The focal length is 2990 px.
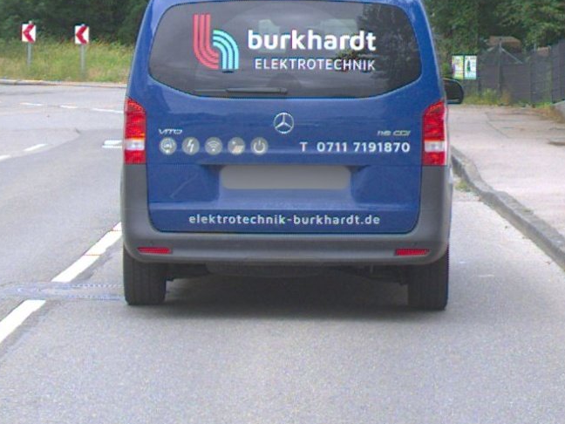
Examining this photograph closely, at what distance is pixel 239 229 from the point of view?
16.0m

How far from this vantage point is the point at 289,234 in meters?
16.0

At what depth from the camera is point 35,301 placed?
17665 mm

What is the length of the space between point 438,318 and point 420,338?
1.11m

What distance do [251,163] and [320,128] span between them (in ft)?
1.36

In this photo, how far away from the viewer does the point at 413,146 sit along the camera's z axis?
1592cm

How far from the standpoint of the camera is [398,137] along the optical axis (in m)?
15.9

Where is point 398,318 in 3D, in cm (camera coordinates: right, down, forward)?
(65, 59, 1684)

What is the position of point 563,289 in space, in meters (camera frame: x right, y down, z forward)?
(1.79, 0.49, 19.10)

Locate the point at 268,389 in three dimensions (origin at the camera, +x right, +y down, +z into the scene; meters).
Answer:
(-0.06, 0.79, 13.42)

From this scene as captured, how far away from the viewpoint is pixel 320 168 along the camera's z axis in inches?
626

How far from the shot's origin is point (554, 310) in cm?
1756

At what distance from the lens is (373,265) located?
16.0m

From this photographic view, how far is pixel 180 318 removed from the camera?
16574mm
